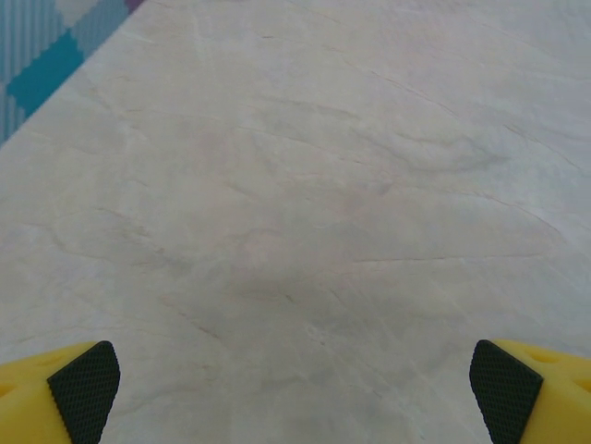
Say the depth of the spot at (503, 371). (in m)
Around 0.080 m.
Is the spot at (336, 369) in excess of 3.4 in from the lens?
Yep.
